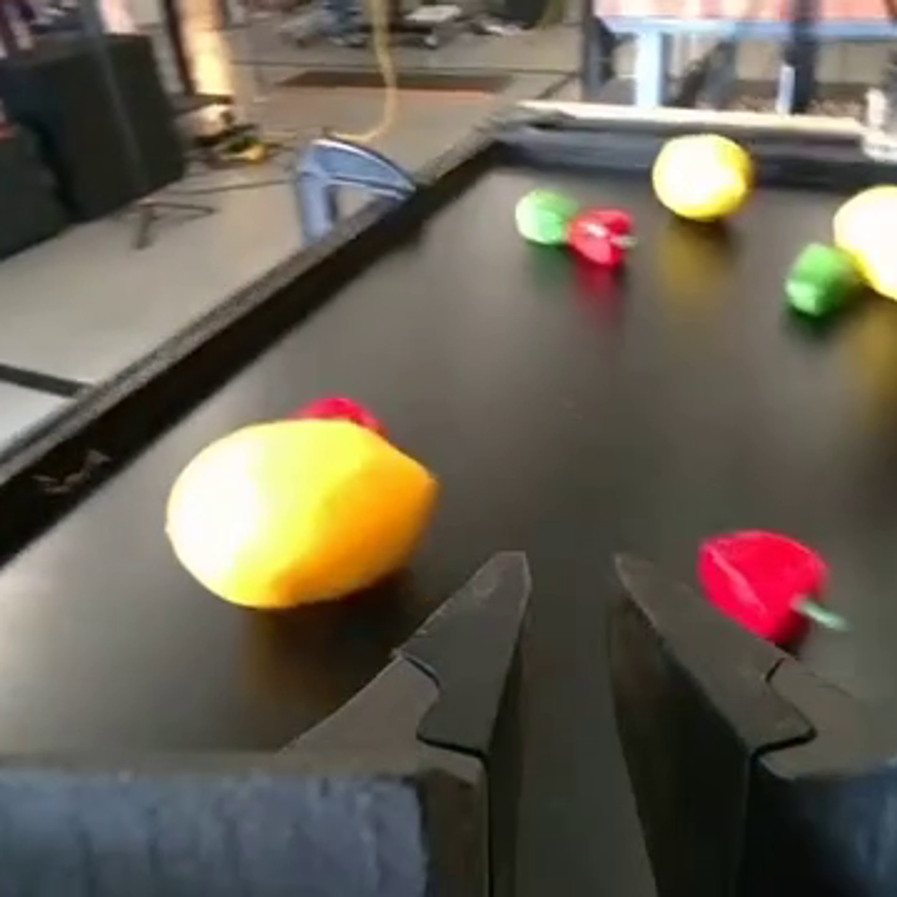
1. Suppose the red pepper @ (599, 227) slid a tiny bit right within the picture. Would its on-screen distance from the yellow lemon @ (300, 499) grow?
yes
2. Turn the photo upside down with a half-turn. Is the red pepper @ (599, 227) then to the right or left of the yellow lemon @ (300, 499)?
left
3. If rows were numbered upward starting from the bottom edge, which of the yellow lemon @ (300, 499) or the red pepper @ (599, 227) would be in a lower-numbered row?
the yellow lemon
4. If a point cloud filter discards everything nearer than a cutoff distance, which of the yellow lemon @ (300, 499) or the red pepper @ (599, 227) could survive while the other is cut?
the red pepper
